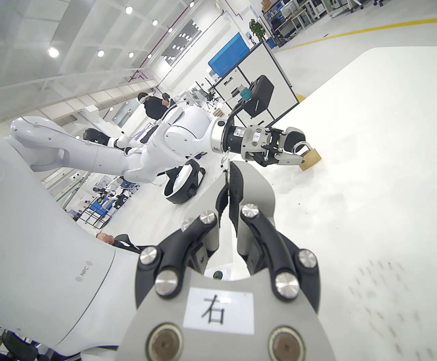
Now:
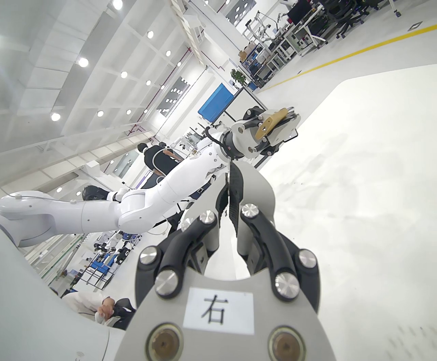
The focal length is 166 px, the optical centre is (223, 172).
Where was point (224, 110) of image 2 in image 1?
[237, 66]
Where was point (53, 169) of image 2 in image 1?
[51, 109]
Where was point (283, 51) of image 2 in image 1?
[312, 7]
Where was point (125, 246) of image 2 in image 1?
[123, 193]
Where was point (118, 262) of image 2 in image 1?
[116, 206]
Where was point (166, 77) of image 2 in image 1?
[176, 18]
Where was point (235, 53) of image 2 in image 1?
[258, 1]
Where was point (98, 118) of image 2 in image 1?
[98, 59]
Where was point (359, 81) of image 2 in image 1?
[385, 53]
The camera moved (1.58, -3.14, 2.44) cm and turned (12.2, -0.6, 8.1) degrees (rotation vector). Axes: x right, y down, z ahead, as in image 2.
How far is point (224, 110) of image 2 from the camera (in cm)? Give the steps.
Same point in image 1: (237, 66)
Lens distortion: small
Corrected for the turn = (237, 66) rotated by (-12.2, 0.6, -8.1) degrees = (226, 109)
Parallax in x = 226 - 224 = 2 px, too small to triangulate
Depth by eye ≈ 197.5 cm
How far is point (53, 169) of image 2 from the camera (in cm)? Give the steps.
Same point in image 1: (51, 109)
Lens distortion: too large to triangulate
Depth by eye ≈ 366.0 cm
